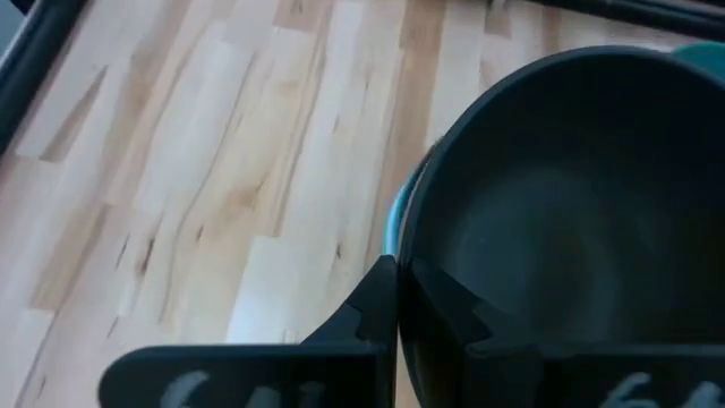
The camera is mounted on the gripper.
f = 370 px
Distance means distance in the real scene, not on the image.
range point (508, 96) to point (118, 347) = 12.6 inches
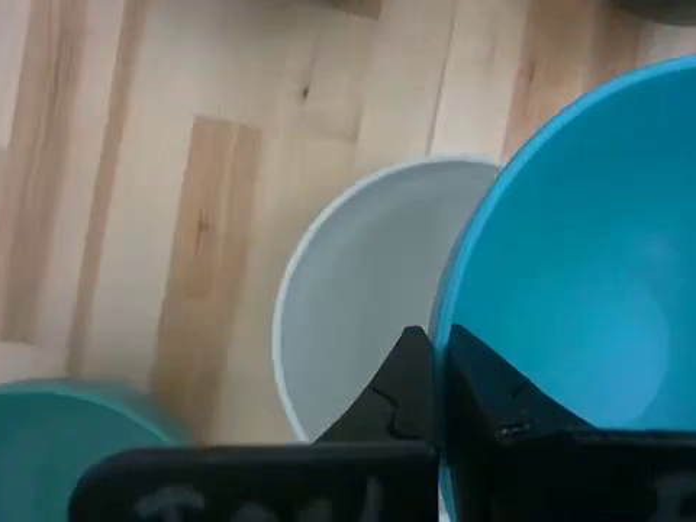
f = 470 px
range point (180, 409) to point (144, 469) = 10.0 inches
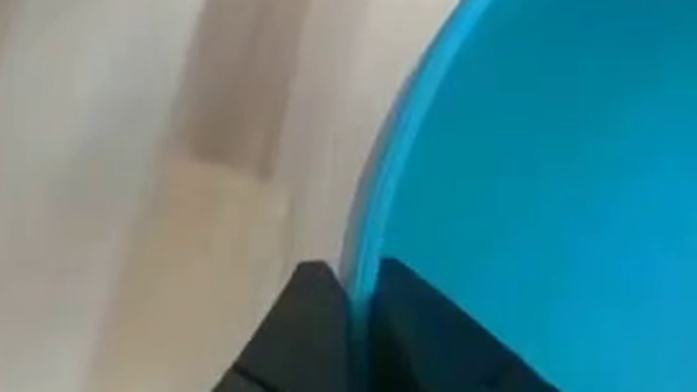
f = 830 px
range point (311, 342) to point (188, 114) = 5.3 inches
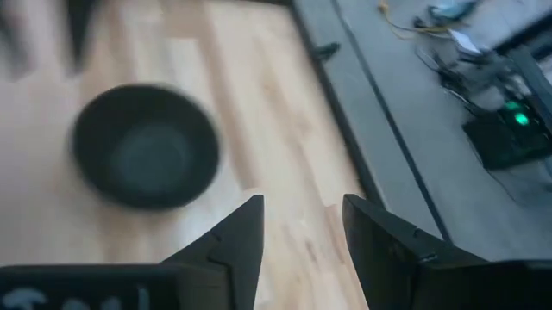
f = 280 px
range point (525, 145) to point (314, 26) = 101.1 inches
